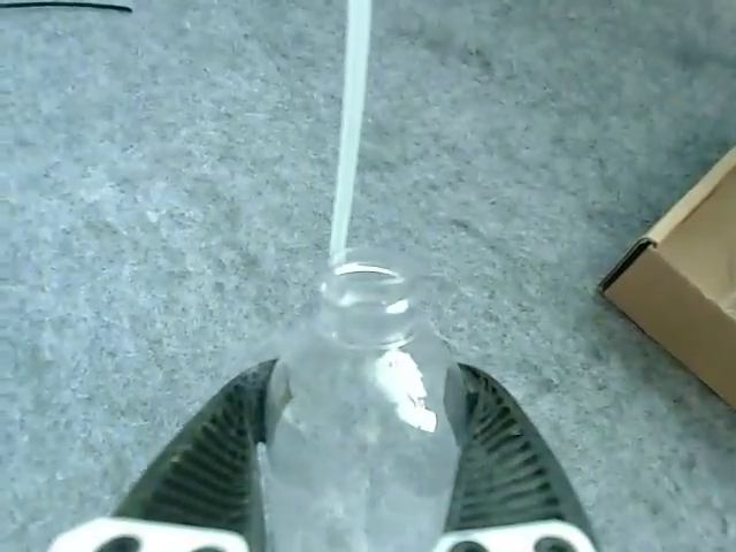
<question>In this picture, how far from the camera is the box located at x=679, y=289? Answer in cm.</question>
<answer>19.2 centimeters.</answer>
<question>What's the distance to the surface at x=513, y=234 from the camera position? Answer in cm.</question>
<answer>24.0 centimeters.</answer>
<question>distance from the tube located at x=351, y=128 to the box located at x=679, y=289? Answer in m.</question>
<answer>0.163 meters.</answer>
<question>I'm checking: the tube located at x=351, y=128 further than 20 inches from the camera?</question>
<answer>No.</answer>
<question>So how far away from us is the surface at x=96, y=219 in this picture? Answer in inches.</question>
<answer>8.9 inches.</answer>
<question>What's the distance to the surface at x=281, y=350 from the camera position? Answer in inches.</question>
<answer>8.0 inches.</answer>
